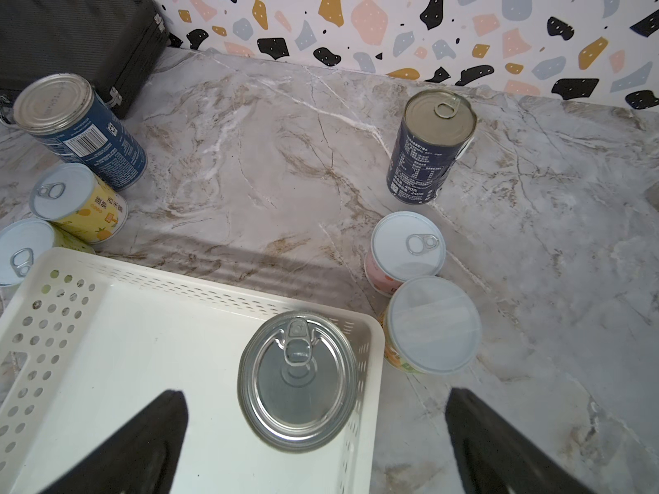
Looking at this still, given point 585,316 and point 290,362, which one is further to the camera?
point 585,316

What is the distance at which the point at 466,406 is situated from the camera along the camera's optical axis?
0.090m

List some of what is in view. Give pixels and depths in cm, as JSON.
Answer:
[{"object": "blue-labelled tin", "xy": [297, 381], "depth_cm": 19.6}]

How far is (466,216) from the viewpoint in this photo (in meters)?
0.369

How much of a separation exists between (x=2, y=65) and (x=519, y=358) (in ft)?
2.591

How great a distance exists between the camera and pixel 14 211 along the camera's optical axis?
1.220 ft

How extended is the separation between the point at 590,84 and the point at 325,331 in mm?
552

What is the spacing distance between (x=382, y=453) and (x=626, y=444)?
232 mm

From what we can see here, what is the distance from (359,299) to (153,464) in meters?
0.263

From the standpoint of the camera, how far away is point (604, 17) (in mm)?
377

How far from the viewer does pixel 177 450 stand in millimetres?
90

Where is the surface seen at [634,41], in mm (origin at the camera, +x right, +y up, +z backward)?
(411, 258, -392)

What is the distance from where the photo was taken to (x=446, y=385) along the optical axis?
0.295 m

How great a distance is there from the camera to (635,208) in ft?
1.230

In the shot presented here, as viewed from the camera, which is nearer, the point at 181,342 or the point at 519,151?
the point at 181,342

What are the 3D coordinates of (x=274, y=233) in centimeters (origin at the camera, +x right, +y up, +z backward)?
(-7.3, 1.7, -36.0)

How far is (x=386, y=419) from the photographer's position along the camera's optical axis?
282 mm

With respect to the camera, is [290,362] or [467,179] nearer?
[290,362]
